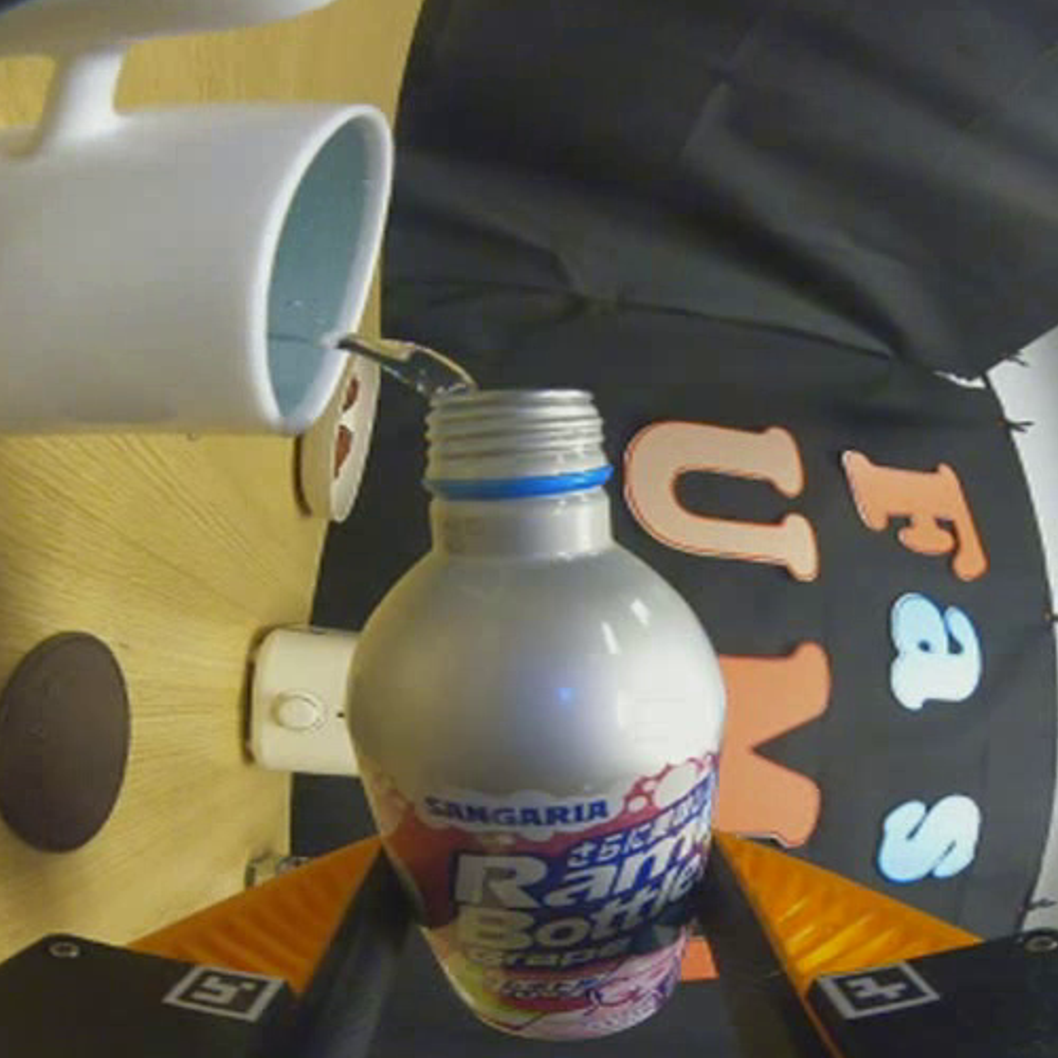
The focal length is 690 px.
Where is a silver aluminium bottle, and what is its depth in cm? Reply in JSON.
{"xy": [530, 678], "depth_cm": 9.4}
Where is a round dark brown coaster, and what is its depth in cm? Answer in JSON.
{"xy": [60, 731], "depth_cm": 18.9}
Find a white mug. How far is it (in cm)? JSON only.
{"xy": [87, 276], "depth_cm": 8.5}
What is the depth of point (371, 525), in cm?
74.9
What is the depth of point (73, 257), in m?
0.082
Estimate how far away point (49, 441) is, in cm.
17.8
